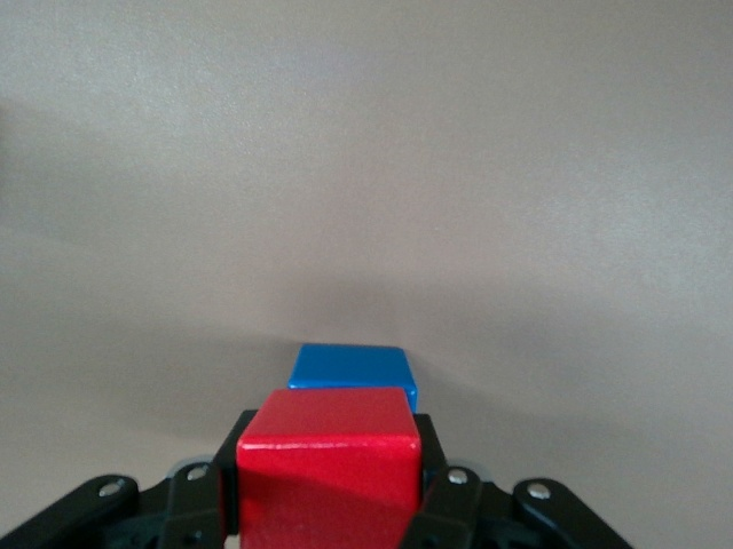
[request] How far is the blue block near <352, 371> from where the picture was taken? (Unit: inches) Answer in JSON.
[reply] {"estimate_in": 7.1}
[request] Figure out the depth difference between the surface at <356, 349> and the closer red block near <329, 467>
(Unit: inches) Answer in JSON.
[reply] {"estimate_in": 3.2}
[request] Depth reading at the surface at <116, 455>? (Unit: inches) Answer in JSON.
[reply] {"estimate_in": 8.3}
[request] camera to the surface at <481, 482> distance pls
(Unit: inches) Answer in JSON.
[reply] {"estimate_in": 4.4}
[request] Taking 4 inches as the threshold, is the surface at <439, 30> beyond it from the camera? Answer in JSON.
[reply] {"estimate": true}
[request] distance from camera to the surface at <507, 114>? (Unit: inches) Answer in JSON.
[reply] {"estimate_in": 7.8}
